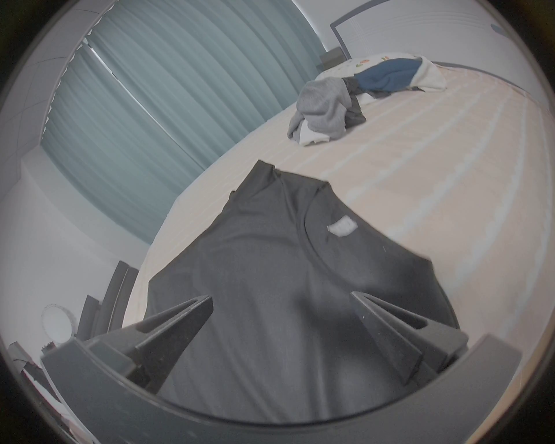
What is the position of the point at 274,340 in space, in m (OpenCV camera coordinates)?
(-0.003, 0.125, 0.132)

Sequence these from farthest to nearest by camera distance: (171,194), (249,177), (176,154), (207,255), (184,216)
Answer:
(171,194) → (176,154) → (184,216) → (249,177) → (207,255)

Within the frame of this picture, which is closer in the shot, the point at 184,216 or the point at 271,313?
the point at 271,313

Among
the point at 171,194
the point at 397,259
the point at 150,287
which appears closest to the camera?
the point at 397,259

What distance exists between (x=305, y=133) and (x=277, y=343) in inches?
16.16

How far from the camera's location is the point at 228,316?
0.181m

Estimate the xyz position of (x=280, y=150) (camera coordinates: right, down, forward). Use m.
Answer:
(0.011, -0.223, 0.437)

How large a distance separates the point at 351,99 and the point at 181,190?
1.794m

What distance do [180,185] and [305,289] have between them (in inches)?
71.95

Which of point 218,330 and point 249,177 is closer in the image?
point 218,330

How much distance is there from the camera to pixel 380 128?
0.239m

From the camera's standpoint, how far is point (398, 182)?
0.159 m

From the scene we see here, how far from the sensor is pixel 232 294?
0.200m

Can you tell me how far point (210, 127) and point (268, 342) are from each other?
1619 millimetres

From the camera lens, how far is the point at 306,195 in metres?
0.229

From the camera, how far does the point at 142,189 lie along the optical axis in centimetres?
139.0

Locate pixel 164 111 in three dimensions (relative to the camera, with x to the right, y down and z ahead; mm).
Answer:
(-1051, -1031, 980)

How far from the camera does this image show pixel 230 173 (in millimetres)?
594

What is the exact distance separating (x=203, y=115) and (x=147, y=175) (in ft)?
3.014

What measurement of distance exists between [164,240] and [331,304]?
0.799 m

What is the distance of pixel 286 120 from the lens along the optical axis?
654 millimetres

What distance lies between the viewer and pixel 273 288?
6.81 inches

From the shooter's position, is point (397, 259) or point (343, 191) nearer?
point (397, 259)
